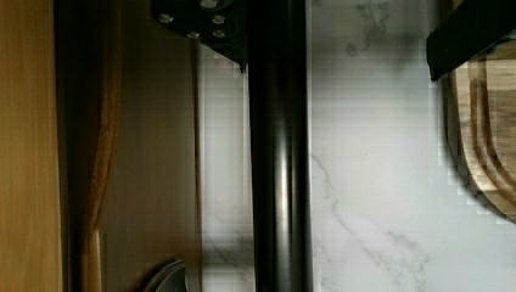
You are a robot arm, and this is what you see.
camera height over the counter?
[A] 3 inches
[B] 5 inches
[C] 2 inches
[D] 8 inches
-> [D]
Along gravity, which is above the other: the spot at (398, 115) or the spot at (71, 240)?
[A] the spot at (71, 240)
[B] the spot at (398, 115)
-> [A]
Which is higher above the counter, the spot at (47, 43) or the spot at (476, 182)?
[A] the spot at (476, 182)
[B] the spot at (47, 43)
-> [B]
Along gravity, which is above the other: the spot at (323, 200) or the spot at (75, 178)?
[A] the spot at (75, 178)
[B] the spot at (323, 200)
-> [A]
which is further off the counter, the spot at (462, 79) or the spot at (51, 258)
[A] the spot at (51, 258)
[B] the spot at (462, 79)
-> [A]
